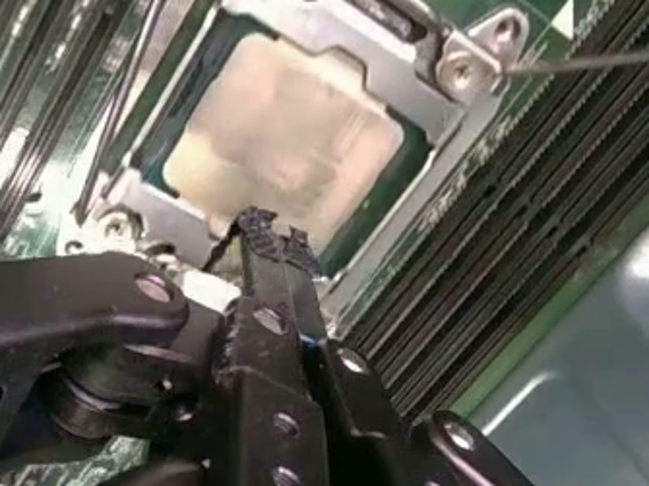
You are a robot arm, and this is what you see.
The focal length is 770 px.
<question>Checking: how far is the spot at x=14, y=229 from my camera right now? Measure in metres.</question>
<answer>It's about 0.176 metres away.</answer>
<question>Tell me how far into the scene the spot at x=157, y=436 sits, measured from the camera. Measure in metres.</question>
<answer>Estimated at 0.109 metres.</answer>
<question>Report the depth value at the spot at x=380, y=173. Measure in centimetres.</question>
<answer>It's roughly 18.0 centimetres from the lens.</answer>
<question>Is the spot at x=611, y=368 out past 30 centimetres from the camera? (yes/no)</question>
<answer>No.</answer>
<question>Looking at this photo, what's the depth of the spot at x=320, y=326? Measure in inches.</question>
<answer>The spot at x=320, y=326 sits about 5.5 inches away.</answer>
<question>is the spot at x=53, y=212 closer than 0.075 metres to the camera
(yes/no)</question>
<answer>No.</answer>
